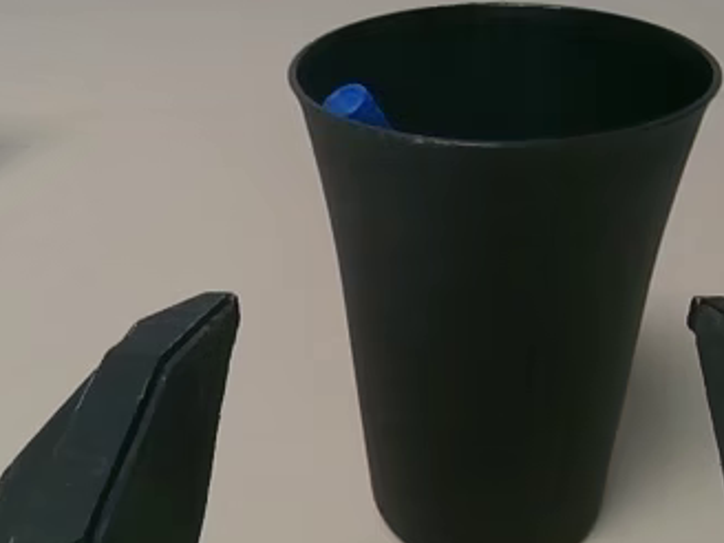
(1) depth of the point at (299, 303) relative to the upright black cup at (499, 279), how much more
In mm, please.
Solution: 152 mm behind.
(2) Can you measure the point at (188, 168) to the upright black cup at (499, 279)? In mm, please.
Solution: They're about 276 mm apart.
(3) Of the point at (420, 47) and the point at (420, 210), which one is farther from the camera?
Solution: It's the point at (420, 47).
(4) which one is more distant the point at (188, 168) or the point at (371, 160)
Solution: The point at (188, 168) is farther.
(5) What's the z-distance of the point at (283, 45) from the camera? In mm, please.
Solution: Somewhere near 565 mm.
